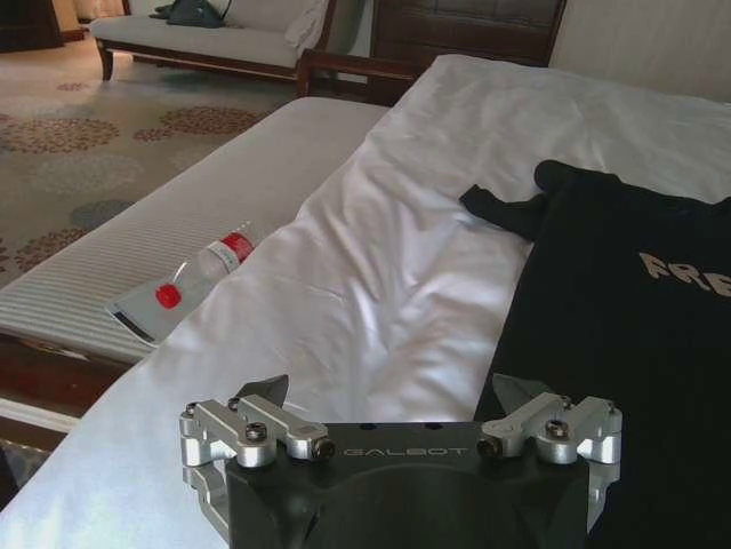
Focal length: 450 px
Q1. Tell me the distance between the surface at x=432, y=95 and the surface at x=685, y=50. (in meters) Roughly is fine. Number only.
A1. 2.88

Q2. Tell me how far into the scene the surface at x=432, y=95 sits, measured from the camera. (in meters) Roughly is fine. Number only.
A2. 1.10

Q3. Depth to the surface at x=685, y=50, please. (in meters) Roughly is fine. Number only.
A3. 2.94

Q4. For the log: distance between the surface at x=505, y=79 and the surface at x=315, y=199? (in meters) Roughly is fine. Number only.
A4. 0.99

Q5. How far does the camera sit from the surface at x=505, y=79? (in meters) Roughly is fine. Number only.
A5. 1.31

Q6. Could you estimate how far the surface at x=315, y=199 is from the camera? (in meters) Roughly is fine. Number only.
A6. 0.59

